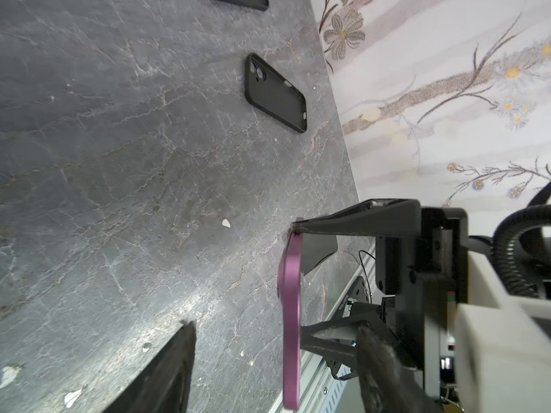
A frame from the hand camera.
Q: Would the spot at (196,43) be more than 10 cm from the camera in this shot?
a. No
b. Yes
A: b.
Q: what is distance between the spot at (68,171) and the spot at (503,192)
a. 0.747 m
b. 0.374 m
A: a.
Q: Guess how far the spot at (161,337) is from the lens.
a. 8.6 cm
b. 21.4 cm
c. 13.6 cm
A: b.
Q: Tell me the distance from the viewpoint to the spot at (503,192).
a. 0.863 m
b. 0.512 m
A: b.
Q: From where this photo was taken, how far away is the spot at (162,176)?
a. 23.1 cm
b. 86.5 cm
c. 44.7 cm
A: a.
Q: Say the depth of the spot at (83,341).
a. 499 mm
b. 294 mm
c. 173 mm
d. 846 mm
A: c.
